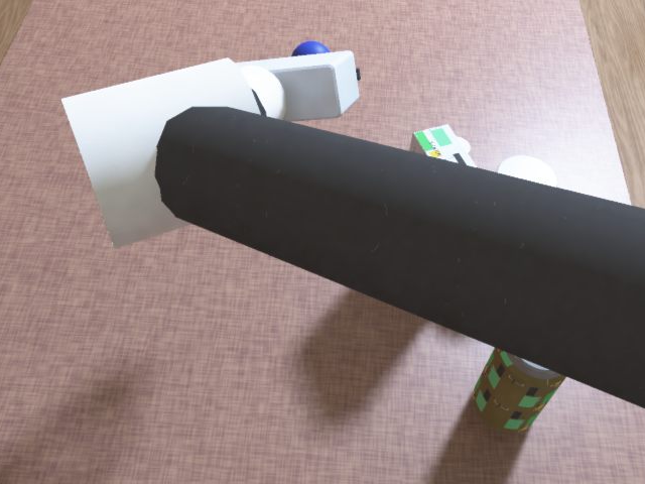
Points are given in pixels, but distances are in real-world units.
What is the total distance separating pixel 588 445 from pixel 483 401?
4.76 inches

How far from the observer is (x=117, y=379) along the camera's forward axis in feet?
2.368

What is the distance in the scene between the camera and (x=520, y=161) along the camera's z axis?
2.481 feet

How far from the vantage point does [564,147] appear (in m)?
0.943

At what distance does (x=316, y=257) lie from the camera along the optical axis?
0.309 meters

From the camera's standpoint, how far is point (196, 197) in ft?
1.161

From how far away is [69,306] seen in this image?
77.0cm

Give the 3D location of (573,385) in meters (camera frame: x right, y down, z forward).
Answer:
(0.269, 0.154, 0.734)

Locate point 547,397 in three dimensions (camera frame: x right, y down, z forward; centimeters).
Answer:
(20.7, 14.3, 63.3)

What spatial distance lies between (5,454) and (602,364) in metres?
0.614

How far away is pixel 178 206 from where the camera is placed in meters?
0.370

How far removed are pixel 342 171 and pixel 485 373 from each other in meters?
0.430

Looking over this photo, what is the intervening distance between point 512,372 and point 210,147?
380 mm

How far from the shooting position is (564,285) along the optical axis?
0.758ft

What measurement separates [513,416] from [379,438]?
13.3 centimetres

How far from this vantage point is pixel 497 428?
69.2cm

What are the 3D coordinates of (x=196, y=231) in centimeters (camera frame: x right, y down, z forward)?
(-15.0, -1.3, 83.5)
